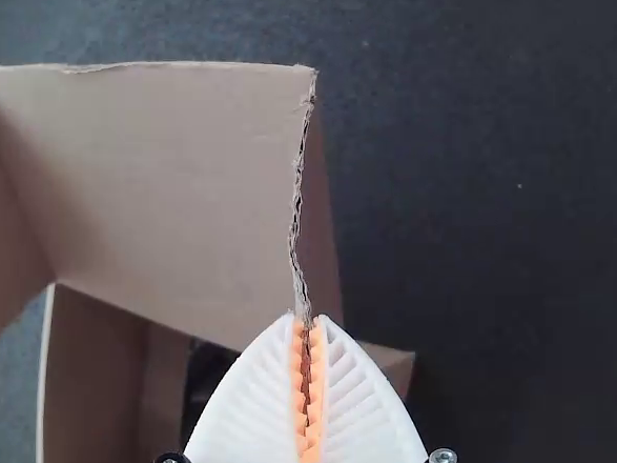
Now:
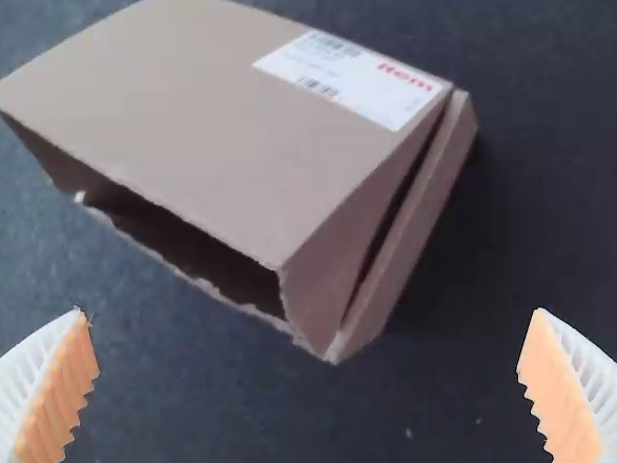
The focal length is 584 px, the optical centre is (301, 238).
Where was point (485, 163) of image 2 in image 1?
[438, 392]
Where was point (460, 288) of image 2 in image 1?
out of view
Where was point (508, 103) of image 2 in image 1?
[462, 322]
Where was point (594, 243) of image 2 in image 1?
[562, 457]
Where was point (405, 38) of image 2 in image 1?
[341, 255]
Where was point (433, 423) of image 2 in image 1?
out of view
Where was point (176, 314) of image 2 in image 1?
out of view
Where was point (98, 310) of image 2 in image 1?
out of view
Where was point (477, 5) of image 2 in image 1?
[422, 203]
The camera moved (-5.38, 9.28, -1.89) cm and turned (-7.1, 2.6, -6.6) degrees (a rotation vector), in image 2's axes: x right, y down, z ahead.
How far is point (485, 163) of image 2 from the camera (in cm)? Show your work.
Match in image 1: (438, 392)
Lens distortion: too large to triangulate
Estimated depth ≈ 31.3 cm
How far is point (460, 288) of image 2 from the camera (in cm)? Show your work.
Match in image 1: out of view, so can't triangulate
Estimated depth ≈ 31.9 cm
